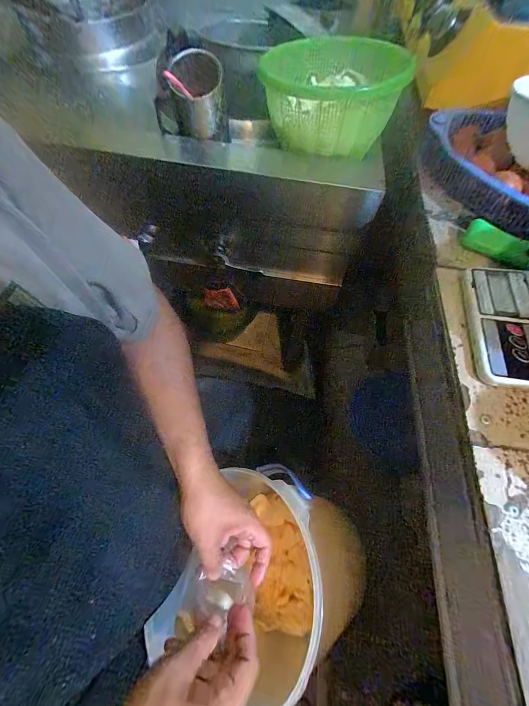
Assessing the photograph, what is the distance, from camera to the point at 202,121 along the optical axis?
44.1cm

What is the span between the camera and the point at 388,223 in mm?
469

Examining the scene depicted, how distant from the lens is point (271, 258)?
0.590 meters

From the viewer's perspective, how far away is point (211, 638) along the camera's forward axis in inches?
10.00

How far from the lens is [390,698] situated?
441 mm

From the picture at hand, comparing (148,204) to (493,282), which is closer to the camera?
(493,282)

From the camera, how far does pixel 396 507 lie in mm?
554

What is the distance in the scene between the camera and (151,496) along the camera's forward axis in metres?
0.310

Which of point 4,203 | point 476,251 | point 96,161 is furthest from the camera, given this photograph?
point 96,161

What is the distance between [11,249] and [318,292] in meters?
0.556

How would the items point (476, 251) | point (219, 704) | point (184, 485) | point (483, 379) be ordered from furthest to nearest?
1. point (476, 251)
2. point (184, 485)
3. point (483, 379)
4. point (219, 704)

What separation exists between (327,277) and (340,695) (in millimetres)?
747

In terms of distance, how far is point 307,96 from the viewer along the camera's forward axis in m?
0.369

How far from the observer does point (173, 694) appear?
0.210m

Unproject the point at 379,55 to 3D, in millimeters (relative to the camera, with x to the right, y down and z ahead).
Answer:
(191, -494, 467)

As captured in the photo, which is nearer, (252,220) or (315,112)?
(315,112)

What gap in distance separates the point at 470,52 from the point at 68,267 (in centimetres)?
67.0

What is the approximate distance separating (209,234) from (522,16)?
1.917 feet

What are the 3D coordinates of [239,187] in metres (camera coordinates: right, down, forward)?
(-0.039, -0.261, 0.444)

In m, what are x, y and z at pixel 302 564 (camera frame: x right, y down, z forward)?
(0.071, 0.391, 0.519)

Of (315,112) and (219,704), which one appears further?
(315,112)

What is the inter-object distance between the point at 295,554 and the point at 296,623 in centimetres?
9.5

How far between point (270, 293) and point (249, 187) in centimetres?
25.9
